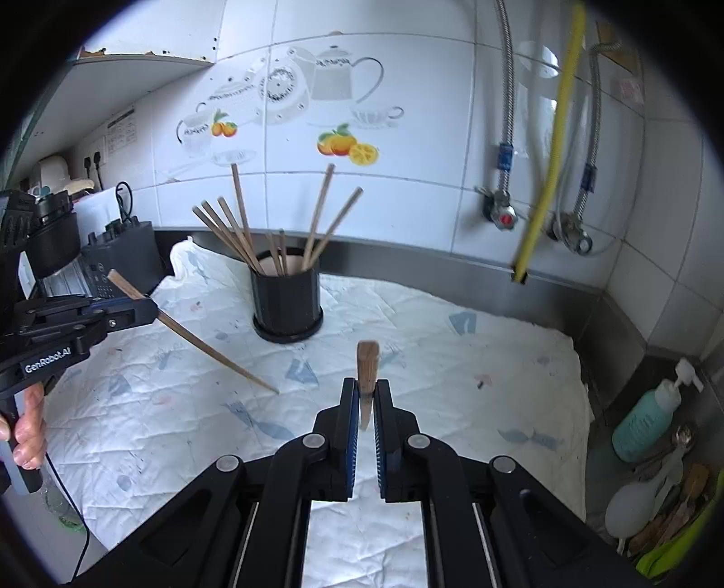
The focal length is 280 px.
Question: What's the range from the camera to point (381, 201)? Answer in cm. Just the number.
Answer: 41.8

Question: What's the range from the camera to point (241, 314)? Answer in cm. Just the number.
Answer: 44.6

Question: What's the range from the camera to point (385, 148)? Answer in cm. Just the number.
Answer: 36.7

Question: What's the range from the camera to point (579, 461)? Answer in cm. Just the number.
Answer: 22.8

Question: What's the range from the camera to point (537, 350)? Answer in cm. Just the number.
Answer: 38.3

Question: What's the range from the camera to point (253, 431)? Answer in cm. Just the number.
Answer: 27.1

